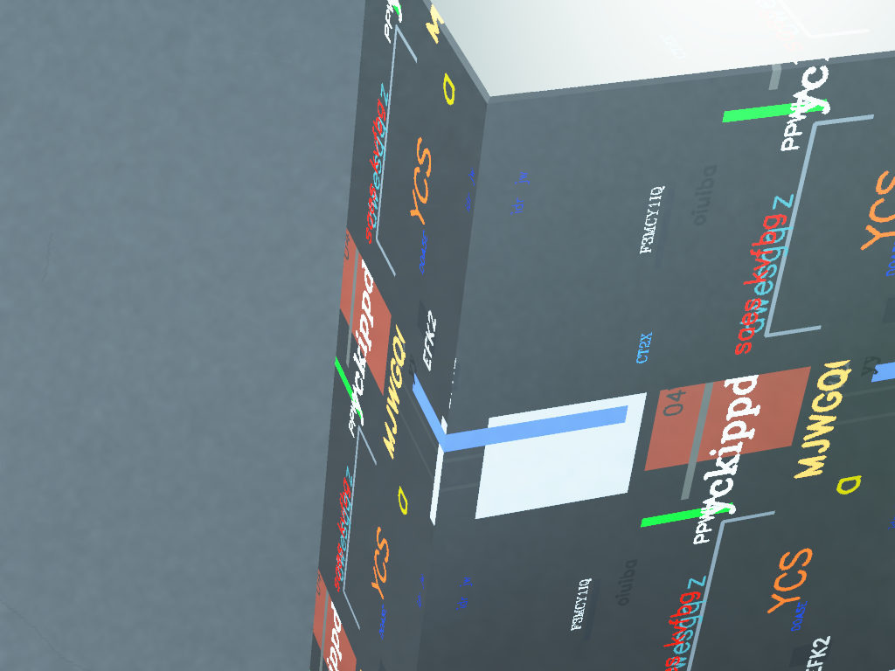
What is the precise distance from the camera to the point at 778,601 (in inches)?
19.35

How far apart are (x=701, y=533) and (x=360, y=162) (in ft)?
0.33

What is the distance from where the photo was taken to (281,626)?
60.1 cm

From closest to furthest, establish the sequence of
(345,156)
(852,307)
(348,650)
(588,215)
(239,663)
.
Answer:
(588,215)
(852,307)
(348,650)
(239,663)
(345,156)

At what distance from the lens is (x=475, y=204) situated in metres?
0.39

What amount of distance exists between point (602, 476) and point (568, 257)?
0.188ft

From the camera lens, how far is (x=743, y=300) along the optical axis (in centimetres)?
43.1

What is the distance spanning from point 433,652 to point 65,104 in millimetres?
364

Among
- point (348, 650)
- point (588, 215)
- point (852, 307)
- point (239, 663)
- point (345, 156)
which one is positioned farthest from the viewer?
point (345, 156)

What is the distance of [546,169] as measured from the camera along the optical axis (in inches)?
15.53

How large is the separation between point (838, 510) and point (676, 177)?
10.5cm

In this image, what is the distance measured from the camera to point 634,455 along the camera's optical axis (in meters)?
0.45

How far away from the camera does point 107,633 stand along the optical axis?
0.59 m

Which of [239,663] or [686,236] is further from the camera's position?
[239,663]

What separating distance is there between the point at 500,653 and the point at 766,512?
6.1 centimetres

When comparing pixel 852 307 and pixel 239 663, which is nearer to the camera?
pixel 852 307

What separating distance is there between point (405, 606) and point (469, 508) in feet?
0.12

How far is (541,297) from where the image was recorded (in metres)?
0.41

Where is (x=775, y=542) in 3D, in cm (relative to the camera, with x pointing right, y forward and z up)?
(6.7, 47.9, -4.2)

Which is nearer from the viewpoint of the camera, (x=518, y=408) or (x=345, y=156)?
(x=518, y=408)

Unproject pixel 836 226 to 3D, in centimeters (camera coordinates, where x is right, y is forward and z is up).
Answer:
(7.1, 42.7, 2.0)

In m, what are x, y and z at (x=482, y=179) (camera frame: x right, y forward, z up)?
(0.006, 0.391, 0.026)

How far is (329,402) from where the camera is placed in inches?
26.44
